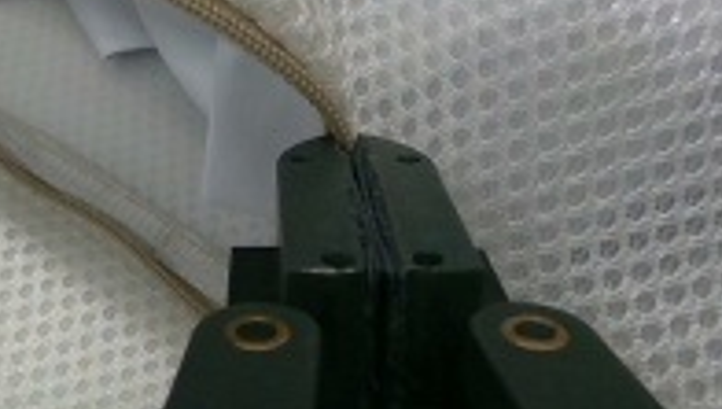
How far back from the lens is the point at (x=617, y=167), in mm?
113 mm.

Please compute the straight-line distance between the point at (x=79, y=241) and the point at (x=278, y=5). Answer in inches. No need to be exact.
3 in.

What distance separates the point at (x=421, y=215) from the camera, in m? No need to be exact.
0.09 m.

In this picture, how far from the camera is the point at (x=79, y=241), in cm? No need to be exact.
15 cm.

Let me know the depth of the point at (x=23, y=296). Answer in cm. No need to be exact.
14 cm.

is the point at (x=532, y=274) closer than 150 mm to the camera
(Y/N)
Y.

